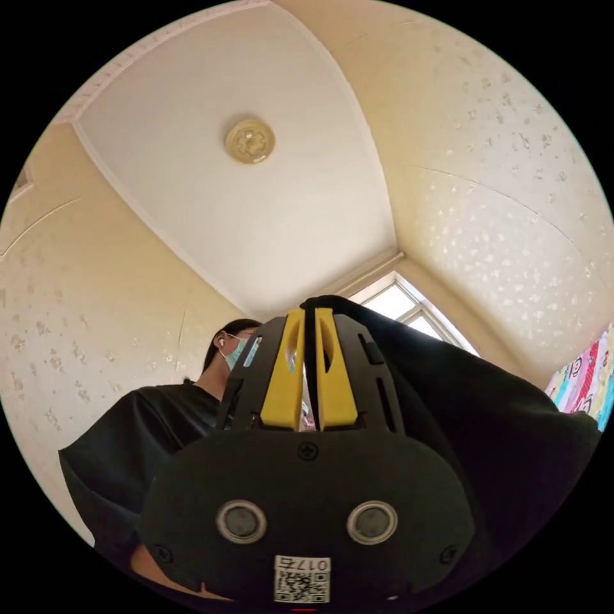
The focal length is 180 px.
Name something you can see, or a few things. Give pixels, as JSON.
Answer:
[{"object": "black pants", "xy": [487, 416]}, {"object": "person", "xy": [148, 428]}, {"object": "window", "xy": [403, 310]}]

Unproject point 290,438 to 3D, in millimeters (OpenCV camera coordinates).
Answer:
(-5, 39, 48)

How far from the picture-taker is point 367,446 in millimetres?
45

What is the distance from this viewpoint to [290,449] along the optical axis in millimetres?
45

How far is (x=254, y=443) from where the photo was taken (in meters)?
0.046

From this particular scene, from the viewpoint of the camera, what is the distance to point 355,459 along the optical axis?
0.136 feet

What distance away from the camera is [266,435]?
1.91 inches

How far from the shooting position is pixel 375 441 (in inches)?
1.79

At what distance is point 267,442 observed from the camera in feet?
0.153

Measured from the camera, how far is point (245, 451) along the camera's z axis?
0.143 feet
